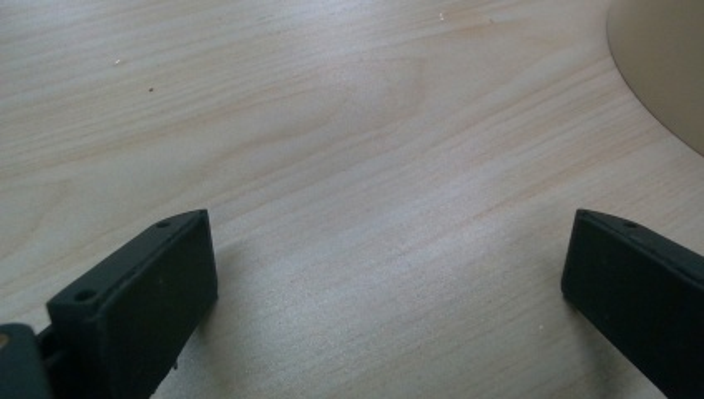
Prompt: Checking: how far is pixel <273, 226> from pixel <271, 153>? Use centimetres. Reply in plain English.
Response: The direct distance between pixel <273, 226> and pixel <271, 153> works out to 3.4 centimetres.

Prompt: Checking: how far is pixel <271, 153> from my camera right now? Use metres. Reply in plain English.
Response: The camera sees pixel <271, 153> at a depth of 0.154 metres.

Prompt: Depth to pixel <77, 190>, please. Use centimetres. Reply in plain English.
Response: Pixel <77, 190> lies at roughly 14.5 centimetres from the camera.

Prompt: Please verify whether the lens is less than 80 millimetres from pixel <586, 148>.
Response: no

